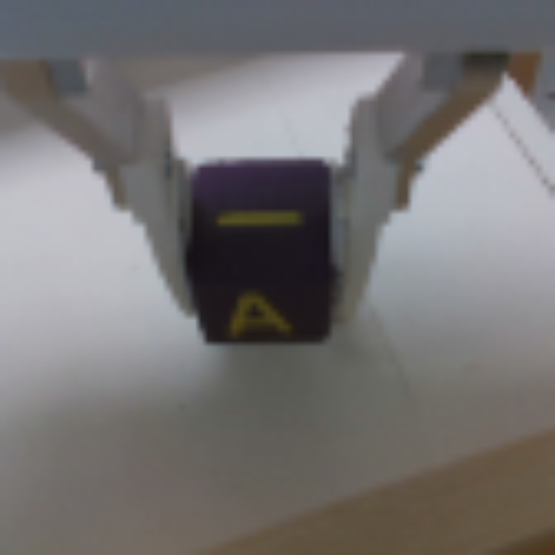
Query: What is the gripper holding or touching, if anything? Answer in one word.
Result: Block
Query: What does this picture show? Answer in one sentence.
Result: It shows a two-fingered gripper with a dark purple block marked in yellow between its fingers, above a whitish surface.
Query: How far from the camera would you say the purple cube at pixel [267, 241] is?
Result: ~19.0 cm.
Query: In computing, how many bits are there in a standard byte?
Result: Eight bits
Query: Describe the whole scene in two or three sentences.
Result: A dark purple block with a yellow bar and a yellow letter A on it sits between the two pale fingers of a gripper. Below it is a plain whitish surface, with a light wood-coloured strip at the bottom right. The picture is rather blurry.
